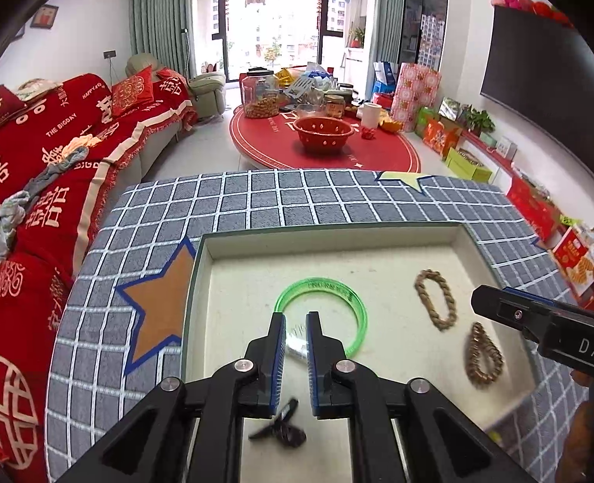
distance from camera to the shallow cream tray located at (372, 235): 9.2 inches
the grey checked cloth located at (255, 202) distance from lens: 12.0 inches
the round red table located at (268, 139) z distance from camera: 29.2 inches
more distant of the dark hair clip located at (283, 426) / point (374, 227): Point (374, 227)
